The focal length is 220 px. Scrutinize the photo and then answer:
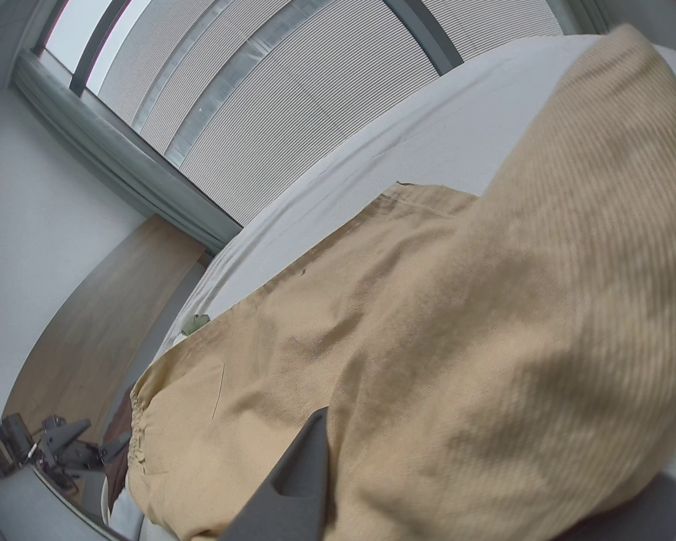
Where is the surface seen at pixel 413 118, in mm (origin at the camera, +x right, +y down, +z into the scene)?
(148, -306, 389)

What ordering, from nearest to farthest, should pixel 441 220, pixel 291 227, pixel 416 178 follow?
pixel 441 220
pixel 416 178
pixel 291 227

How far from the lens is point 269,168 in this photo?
1.101m

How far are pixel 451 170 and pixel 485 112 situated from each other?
139 mm

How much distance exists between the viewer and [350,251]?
0.567 ft

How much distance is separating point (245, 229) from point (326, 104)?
710 millimetres

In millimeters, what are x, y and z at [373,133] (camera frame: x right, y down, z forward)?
(89, -356, 530)

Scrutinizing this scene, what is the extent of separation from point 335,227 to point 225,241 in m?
1.189

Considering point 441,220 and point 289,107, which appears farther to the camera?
point 289,107

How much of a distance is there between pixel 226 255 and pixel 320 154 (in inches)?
25.79

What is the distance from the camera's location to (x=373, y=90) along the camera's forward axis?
0.874 m

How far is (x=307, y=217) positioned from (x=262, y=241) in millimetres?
181

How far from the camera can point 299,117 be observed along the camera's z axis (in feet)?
3.129

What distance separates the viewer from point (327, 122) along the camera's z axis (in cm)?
96.5

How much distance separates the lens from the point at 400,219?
0.524 ft

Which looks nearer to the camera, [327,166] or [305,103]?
[327,166]

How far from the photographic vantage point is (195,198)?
43.02 inches

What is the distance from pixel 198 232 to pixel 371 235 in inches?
52.67

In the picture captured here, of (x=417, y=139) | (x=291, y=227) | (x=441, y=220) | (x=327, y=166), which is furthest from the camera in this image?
(x=327, y=166)

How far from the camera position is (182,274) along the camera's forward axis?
106.6cm

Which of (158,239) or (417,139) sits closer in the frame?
(417,139)

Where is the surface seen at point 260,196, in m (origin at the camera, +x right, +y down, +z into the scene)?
(-0.429, -0.417, 1.186)

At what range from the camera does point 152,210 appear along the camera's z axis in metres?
1.057
